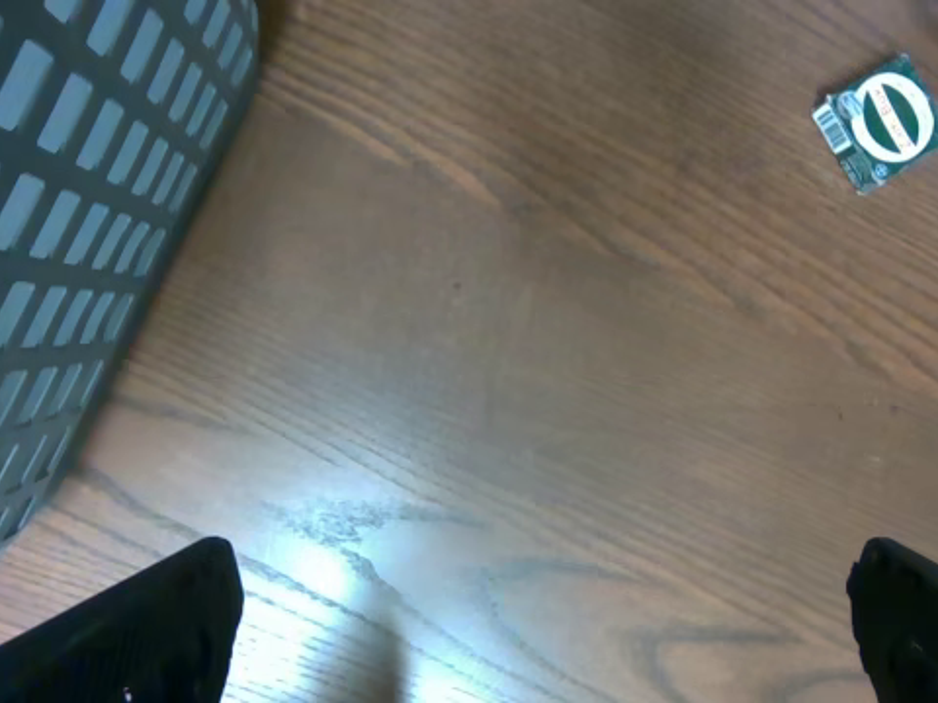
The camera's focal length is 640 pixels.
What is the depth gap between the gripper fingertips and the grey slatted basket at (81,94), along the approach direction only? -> 159 mm.
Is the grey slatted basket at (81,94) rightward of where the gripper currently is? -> No.
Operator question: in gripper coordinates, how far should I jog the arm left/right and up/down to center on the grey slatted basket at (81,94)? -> 155 mm left / 57 mm up.
